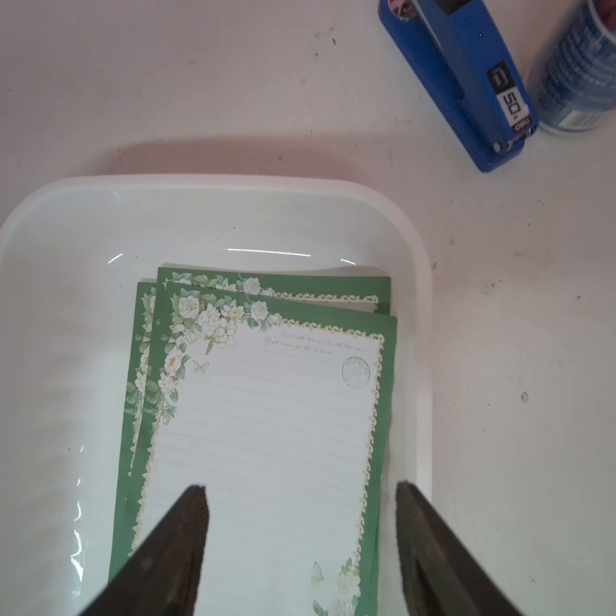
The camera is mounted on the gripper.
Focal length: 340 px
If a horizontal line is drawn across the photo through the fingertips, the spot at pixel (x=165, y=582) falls below it.
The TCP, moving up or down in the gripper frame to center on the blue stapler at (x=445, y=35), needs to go 13.6 centimeters up.
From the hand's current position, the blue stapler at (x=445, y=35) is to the right.
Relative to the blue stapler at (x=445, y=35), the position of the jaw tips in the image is lower.
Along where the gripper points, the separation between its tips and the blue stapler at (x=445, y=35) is 21.6 centimeters.
